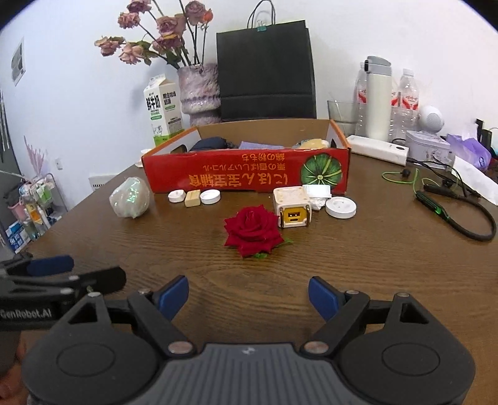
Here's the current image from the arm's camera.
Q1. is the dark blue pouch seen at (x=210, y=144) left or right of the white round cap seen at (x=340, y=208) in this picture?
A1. left

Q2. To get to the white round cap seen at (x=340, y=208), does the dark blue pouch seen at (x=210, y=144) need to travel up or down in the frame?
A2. down

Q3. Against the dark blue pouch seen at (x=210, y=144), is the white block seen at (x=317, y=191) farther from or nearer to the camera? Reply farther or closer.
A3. closer

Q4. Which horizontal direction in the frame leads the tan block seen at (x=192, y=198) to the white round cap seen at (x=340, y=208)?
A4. right

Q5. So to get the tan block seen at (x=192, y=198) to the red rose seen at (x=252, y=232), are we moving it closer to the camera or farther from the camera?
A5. closer

